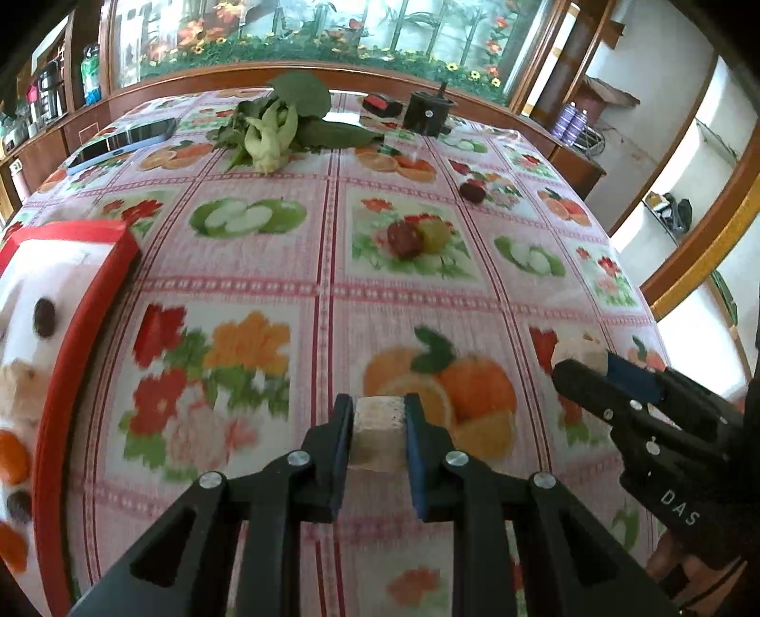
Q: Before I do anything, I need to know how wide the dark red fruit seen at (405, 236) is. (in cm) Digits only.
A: 2.4
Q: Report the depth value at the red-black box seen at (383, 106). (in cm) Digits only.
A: 34.0
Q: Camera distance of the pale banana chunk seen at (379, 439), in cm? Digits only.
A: 10.1
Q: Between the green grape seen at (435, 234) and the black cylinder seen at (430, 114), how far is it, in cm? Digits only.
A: 26.6
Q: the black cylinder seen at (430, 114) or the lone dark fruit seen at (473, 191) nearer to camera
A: lone dark fruit
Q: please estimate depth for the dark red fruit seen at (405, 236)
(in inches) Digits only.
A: 7.1
